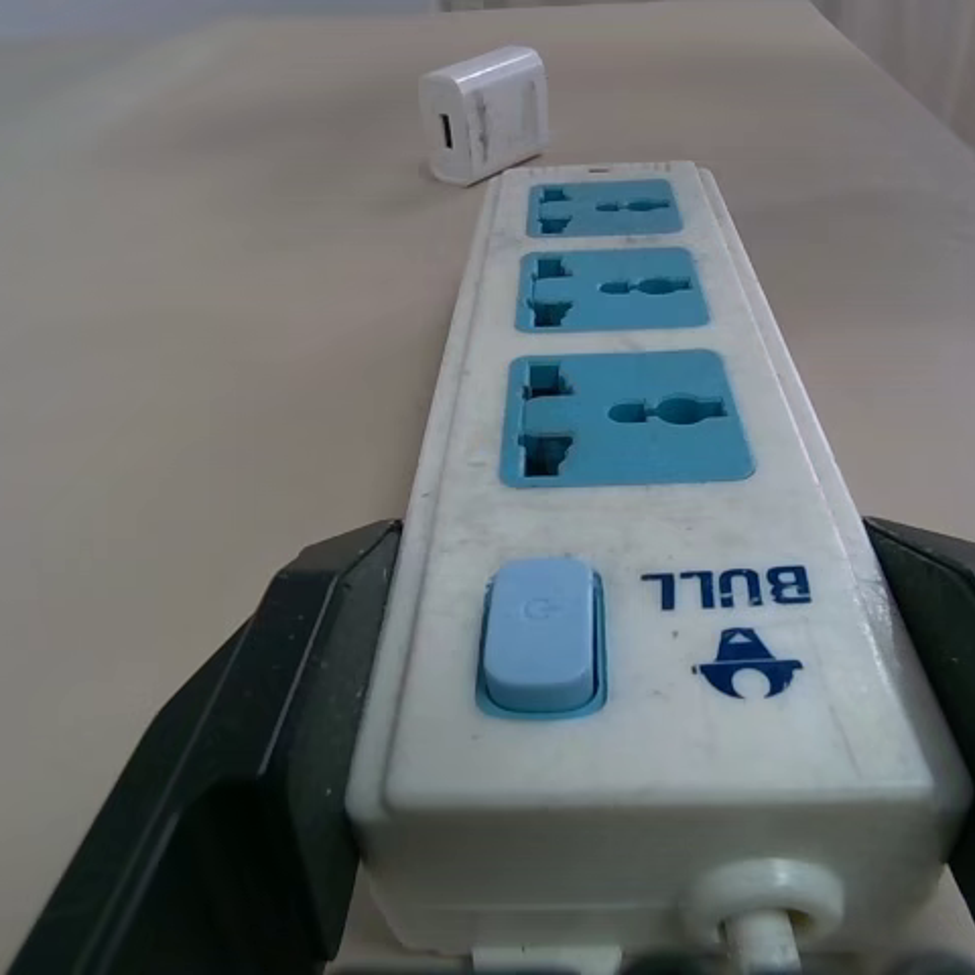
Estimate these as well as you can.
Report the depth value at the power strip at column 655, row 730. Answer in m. 0.072m from the camera.
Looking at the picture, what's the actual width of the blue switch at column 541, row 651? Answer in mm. About 11mm across.
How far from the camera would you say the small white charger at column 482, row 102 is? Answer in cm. The depth is 27.4cm.
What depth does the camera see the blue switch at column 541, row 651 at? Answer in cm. Its depth is about 7.5cm.
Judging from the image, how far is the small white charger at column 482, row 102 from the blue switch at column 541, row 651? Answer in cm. roughly 25.0cm
